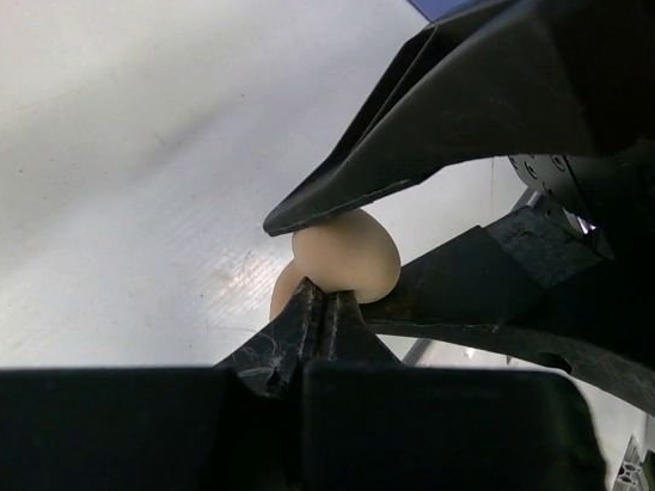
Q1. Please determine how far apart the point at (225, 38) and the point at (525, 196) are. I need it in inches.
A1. 14.1 in

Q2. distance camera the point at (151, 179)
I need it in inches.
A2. 10.0 in

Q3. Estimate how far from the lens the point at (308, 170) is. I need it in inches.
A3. 12.6 in

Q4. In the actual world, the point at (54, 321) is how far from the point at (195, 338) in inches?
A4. 2.9 in

